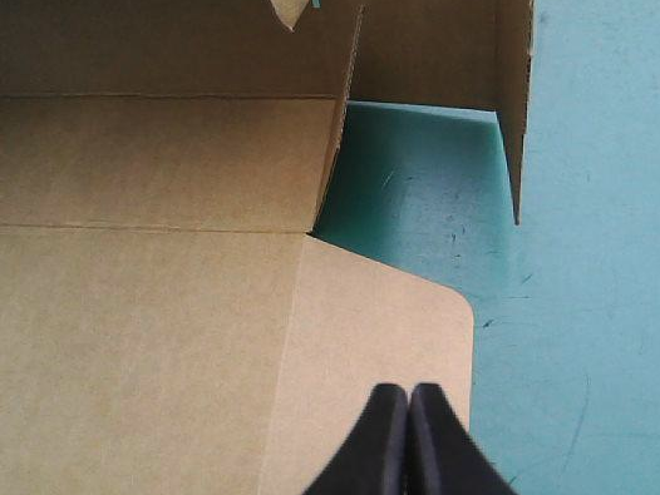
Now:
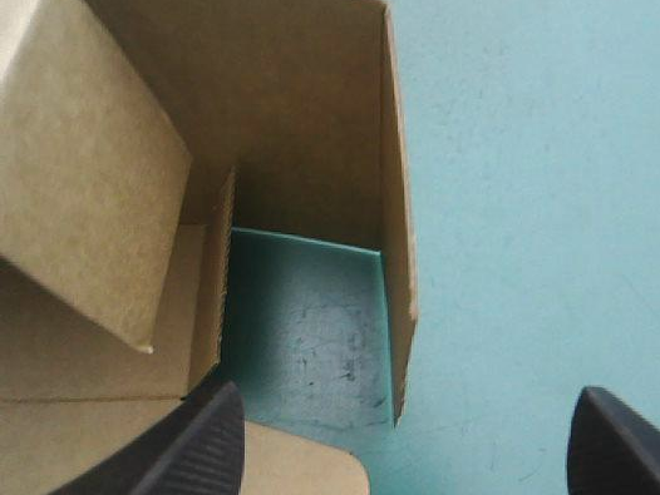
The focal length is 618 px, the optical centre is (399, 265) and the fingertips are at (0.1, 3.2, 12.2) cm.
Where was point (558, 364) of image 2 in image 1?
out of view
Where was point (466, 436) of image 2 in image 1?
[613, 321]
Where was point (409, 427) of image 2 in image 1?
[549, 305]
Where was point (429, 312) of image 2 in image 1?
[582, 204]
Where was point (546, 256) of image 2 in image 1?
out of view
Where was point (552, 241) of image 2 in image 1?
out of view
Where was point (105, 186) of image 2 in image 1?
out of view
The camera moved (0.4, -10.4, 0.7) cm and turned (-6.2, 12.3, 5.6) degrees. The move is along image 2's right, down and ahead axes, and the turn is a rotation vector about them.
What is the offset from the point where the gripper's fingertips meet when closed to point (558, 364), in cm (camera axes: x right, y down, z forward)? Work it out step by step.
In image 1: out of view, so can't triangulate
Estimated depth ≈ 34.1 cm
Right of the camera = (x − centre x) × depth ÷ focal length = (558 − 399) × 34.1 ÷ 618 = 8.8 cm
Down from the camera = (y − centre y) × depth ÷ focal length = (364 − 265) × 34.1 ÷ 618 = 5.5 cm
Offset = (right, down, depth) − fingertips = (8.8, 5.5, 34.1) − (0.1, 3.2, 12.2) = (8.7, 2.3, 21.9) cm
Would closing now pinch that exact spot? no
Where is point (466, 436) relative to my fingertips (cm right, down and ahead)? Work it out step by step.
In image 1: (613, 321)
Lens distortion: small
Corrected for the turn = (613, 321) rotated by (6.2, -12.3, -5.6) degrees = (473, 239)
Shift in y = 239 − 436 = -197 px
Pixels from centre = 239 − 265 = -26 px
Depth = (focal length × move down − pixels from centre × move ahead) ÷ shift = (618 × (-10.4) − (-26) × 0.7) ÷ (-197) = (-6427.2 − (-18.2)) ÷ (-197) = -6409 ÷ (-197) = 32.5 cm
Right of the camera = (x − centre x) × depth ÷ focal length = (466 − 399) × 32.5 ÷ 618 = 3.5 cm
Down from the camera = (y − centre y) × depth ÷ focal length = (436 − 265) × 32.5 ÷ 618 = 9.0 cm
Offset = (right, down, depth) − fingertips = (3.5, 9.0, 32.5) − (0.1, 3.2, 12.2) = (3.4, 5.8, 20.3) cm
Would closing now pinch that exact spot? no
